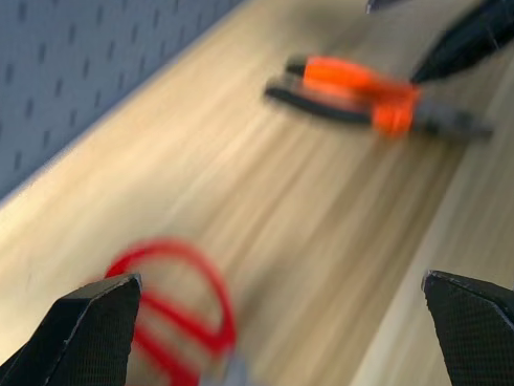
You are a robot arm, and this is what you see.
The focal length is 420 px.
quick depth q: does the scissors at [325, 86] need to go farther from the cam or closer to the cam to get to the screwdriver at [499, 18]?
Closer
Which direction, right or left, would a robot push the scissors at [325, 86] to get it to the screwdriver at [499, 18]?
Right
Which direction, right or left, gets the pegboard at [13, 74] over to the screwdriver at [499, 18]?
Right
